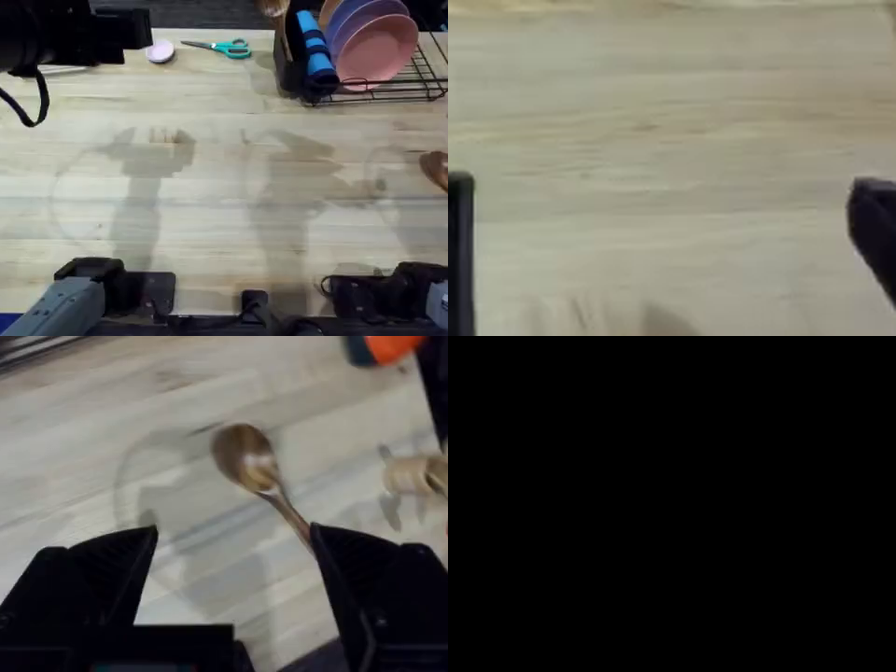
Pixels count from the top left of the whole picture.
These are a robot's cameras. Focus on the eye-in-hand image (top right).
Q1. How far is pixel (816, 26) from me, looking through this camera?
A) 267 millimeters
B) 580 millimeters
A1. B

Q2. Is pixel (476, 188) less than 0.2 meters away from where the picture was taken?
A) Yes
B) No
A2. B

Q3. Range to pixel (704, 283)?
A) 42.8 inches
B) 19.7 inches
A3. B

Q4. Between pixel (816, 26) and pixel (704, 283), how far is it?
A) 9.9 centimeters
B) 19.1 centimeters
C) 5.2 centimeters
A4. B

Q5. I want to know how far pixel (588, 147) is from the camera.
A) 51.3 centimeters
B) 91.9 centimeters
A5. A

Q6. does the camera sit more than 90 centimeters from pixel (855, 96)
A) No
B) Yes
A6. A

